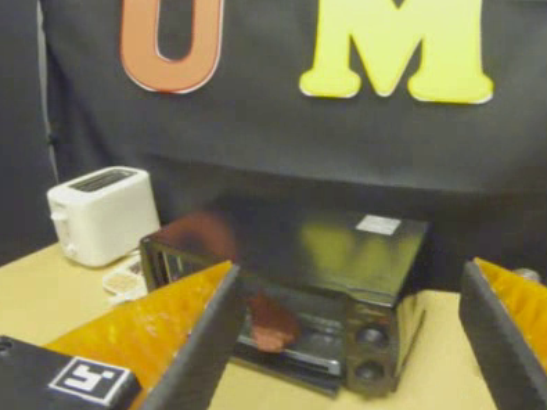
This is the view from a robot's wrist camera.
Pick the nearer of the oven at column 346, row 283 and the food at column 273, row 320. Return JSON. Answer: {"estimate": "oven"}
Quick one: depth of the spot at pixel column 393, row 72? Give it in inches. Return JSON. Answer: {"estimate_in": 28.0}
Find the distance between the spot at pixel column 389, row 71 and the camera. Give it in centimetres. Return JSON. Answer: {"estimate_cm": 71.4}
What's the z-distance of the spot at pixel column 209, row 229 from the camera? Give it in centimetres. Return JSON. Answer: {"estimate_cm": 58.9}
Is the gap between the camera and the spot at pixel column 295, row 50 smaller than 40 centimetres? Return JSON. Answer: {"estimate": false}
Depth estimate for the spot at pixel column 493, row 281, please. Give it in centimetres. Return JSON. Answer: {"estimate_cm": 12.9}
